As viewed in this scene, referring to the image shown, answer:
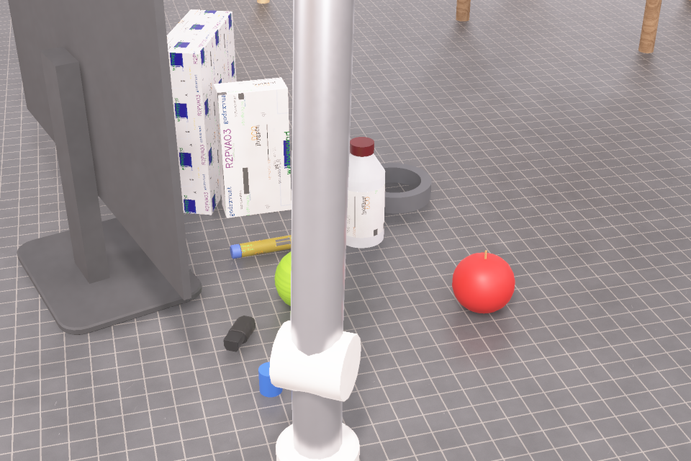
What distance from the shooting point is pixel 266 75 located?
1759 millimetres

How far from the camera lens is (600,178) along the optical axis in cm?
140.9

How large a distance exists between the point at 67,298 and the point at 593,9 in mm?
1393

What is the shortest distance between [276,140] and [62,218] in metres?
0.307

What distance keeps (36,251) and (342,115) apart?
2.064ft

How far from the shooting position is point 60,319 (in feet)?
3.583

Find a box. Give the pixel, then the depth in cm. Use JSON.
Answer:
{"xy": [253, 146], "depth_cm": 126.8}

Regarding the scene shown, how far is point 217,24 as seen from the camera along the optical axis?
4.257 ft

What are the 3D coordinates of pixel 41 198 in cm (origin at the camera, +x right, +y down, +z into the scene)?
(-42.1, -4.4, 135.8)

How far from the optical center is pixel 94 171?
110.0cm

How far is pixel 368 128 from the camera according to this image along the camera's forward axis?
61.41 inches

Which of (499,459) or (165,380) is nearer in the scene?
(499,459)

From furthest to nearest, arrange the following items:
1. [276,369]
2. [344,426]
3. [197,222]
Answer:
[197,222]
[344,426]
[276,369]

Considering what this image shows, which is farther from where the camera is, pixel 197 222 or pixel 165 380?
pixel 197 222

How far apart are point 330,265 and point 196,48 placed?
53.4 centimetres

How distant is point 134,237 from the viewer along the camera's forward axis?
40.37 inches

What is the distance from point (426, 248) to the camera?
48.90 inches

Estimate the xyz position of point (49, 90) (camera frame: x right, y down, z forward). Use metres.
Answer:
(-0.323, -0.153, 1.070)
